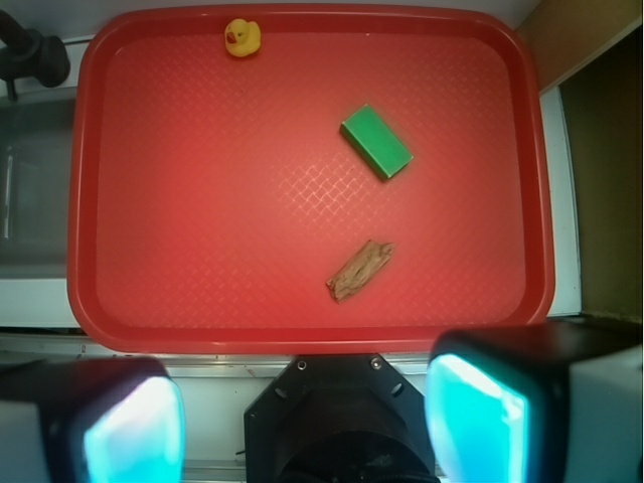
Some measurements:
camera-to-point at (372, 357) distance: 28.2 cm.
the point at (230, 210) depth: 30.3 cm.
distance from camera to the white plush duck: White plush duck not visible.
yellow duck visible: Yes.
